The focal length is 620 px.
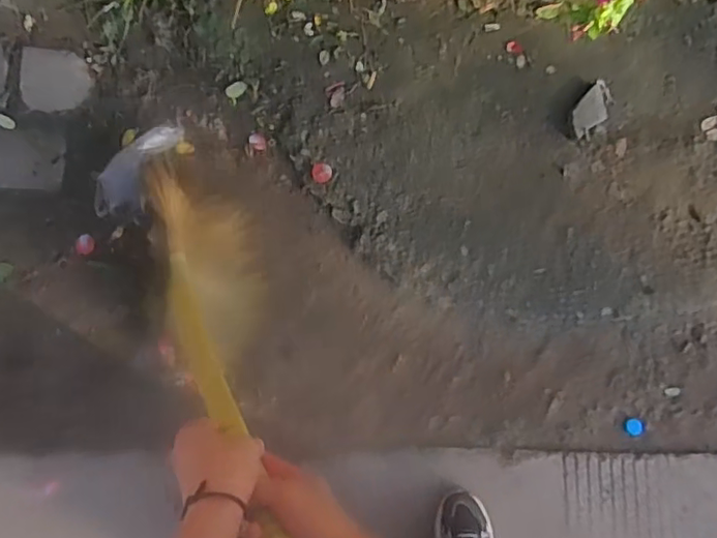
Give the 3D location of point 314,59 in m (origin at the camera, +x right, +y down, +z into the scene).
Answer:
(-0.091, -0.424, 1.254)

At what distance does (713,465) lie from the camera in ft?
4.384

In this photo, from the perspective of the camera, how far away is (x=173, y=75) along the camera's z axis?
1.212 m

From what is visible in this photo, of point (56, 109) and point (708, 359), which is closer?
point (56, 109)

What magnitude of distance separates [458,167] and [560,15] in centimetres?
38.9

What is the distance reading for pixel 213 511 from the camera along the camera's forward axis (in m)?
0.466

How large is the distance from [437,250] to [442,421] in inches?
13.27

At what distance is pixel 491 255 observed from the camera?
1.282 metres

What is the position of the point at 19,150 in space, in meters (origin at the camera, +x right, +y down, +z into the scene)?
(-0.652, -0.228, 1.141)

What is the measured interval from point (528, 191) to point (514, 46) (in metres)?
0.305

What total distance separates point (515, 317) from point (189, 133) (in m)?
0.744

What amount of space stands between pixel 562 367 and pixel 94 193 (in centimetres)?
98.1

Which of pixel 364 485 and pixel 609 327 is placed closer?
pixel 364 485

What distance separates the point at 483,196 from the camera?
1302mm

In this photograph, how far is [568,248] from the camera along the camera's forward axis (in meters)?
1.317

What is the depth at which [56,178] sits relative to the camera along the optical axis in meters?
1.143

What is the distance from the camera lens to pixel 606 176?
1367 millimetres

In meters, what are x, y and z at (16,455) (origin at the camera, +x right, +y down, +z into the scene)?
(-0.665, 0.363, 1.153)

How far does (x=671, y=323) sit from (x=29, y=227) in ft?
4.287

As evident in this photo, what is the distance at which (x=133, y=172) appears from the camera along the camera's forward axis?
1128 millimetres
